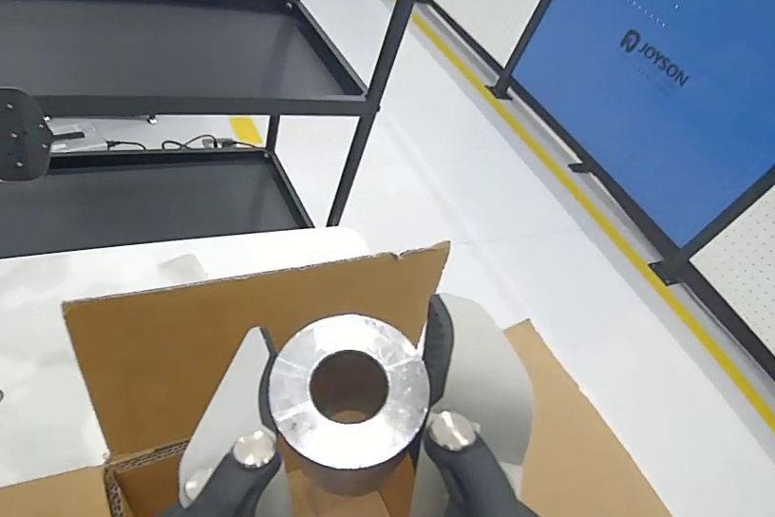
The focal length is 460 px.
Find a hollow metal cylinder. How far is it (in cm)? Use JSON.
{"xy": [292, 395], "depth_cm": 10.5}
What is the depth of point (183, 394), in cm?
28.2
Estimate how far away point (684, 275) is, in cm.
209.9
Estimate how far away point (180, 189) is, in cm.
95.5
